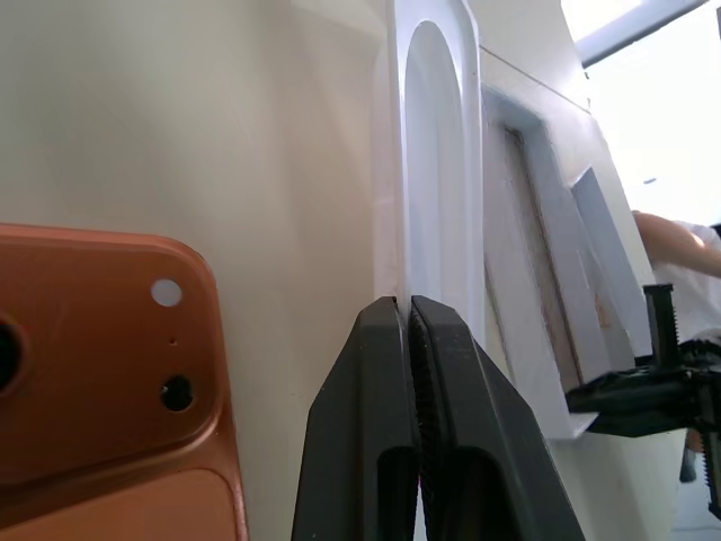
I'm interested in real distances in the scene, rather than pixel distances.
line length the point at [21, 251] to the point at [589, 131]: 66.0 cm
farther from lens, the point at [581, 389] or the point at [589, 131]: The point at [589, 131]
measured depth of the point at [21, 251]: 7.9 cm
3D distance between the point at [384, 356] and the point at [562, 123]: 49.4 cm
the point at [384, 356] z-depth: 7.1 cm
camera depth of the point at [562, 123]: 48.0 cm
